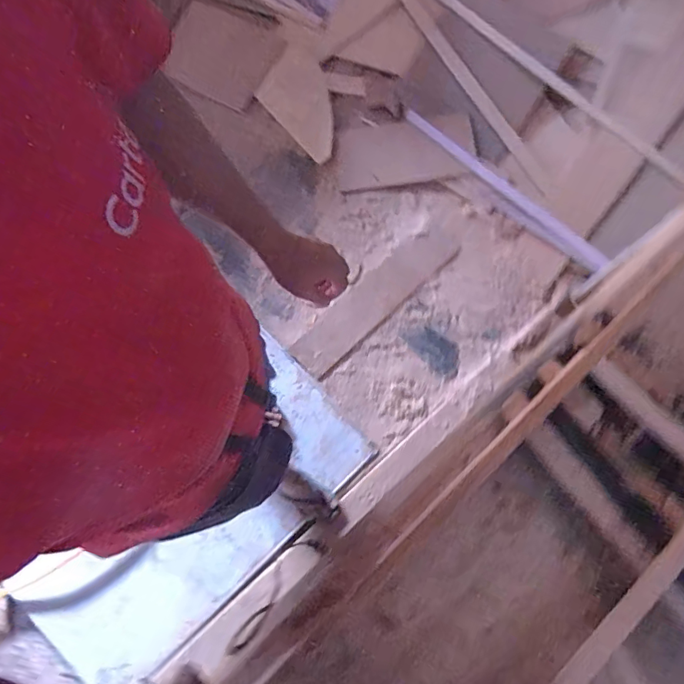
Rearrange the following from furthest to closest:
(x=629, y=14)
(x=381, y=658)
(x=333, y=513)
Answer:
(x=629, y=14) → (x=333, y=513) → (x=381, y=658)

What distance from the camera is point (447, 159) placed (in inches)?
59.58

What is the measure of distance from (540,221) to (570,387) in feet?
3.245

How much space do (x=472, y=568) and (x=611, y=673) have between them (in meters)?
0.196

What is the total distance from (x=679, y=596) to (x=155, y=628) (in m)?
1.121

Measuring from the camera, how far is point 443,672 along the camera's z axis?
52.0 cm

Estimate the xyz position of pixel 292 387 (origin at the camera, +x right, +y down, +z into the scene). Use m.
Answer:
(-0.146, 0.136, 1.383)

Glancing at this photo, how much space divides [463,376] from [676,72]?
1.036 metres

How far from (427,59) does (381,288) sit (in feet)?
2.561

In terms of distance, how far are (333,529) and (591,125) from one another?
4.629ft

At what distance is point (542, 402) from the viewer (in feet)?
1.959

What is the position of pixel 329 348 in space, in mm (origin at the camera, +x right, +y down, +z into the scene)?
(-38, 22, 1433)

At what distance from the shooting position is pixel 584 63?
1.472 metres

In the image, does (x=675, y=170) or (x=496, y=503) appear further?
(x=675, y=170)

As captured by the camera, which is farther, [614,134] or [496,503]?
[614,134]

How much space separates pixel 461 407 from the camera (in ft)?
4.431

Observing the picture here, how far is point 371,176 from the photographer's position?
5.056 ft

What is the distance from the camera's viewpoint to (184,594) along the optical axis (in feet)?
3.895

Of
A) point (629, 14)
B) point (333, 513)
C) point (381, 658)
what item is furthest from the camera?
point (629, 14)

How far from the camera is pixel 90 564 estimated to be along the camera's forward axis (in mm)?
1244

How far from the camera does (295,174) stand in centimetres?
155.0

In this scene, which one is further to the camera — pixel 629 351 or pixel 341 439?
pixel 341 439

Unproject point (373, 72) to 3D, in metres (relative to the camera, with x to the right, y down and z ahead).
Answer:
(0.107, -0.900, 1.625)
